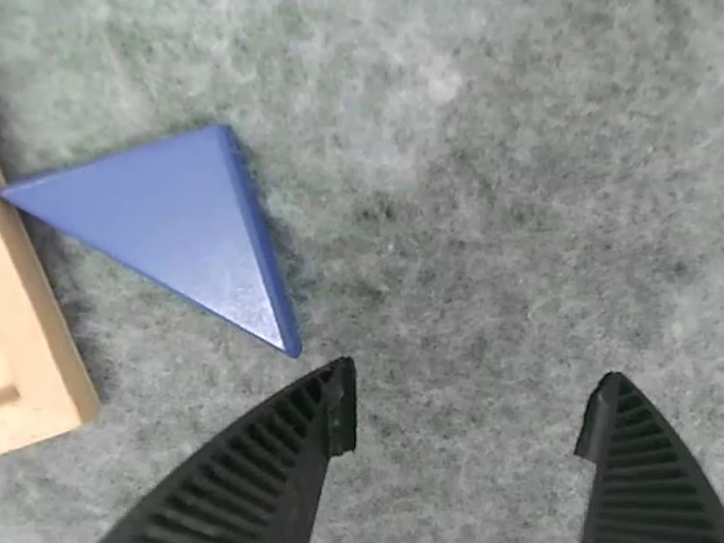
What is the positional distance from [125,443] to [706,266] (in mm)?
135

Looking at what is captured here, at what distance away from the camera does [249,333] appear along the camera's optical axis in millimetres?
126

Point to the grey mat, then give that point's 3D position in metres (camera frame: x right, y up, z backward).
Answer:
[555, 163], at (0.041, 0.023, -0.129)

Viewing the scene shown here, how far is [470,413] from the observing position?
13.7 centimetres

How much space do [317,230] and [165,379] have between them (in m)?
0.047

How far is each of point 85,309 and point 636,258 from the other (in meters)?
0.121

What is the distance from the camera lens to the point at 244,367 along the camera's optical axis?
0.135 metres

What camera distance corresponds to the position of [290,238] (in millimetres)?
131

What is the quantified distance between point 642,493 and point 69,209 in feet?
0.376

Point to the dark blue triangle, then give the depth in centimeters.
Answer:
(176, 222), 12.2 centimeters

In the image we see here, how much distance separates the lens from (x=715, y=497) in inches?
3.44

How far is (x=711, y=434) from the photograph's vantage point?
0.138m

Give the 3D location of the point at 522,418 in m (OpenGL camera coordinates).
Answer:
(0.037, -0.034, -0.137)

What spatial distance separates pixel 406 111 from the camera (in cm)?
12.7

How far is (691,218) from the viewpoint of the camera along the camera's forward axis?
0.131 metres

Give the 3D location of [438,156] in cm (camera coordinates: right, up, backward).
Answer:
(1.6, 2.4, -12.8)
